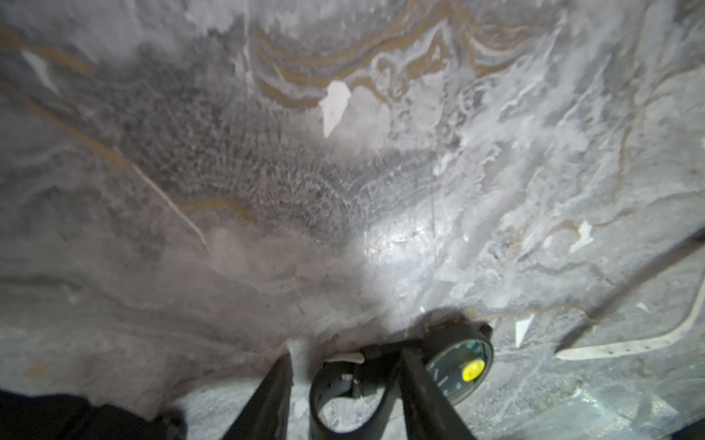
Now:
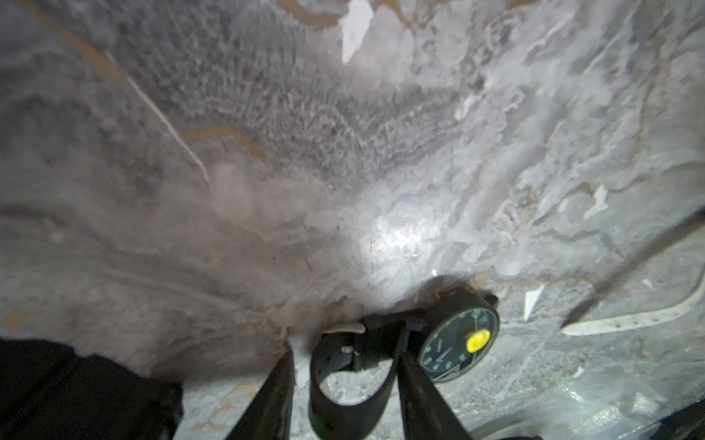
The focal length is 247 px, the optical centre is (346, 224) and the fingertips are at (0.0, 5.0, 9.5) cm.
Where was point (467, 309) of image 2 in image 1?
[461, 341]
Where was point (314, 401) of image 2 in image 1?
[313, 429]
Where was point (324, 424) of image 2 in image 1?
out of view
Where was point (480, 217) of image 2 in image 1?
[465, 257]
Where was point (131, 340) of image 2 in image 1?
[139, 383]
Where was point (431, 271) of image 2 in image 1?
[419, 308]
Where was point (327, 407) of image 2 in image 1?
[325, 434]
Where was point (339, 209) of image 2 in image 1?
[327, 259]
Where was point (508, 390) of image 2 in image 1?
[504, 413]
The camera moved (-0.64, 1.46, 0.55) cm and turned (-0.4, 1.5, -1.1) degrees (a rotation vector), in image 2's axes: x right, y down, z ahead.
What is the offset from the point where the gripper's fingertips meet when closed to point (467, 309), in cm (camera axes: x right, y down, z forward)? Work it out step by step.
Match in image 1: (461, 341)
Lens distortion: small, but non-square pixels can throw off triangulation
Depth ≈ 9.4 cm
Right of the camera ≈ 4.6 cm
Down from the camera ≈ 3.0 cm
From the fingertips = (right, down, depth) - fingertips = (4.6, 3.0, 9.4) - (0.0, 5.0, 9.5) = (4.6, -2.0, -0.1) cm
Between the fingers? no
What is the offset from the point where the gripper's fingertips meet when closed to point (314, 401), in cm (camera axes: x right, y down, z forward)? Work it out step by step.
Match in image 1: (313, 429)
Lens distortion: small, but non-square pixels can throw off triangulation
Depth ≈ 8.4 cm
Right of the camera ≈ -1.1 cm
Down from the camera ≈ 5.7 cm
From the fingertips = (right, down, depth) - fingertips = (-1.1, 5.7, 8.4) - (0.0, 5.0, 9.5) = (-1.1, 0.7, -1.1) cm
Between the fingers? yes
